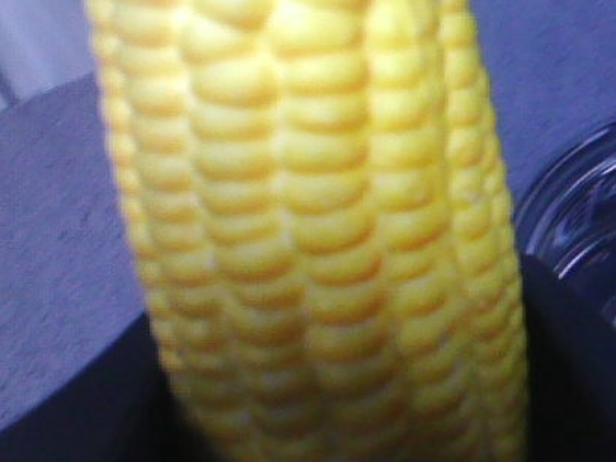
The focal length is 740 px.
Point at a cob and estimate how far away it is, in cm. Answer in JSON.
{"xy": [302, 145], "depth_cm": 7.5}
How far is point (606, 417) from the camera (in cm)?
7.5
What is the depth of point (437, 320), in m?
0.083
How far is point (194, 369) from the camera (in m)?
0.085
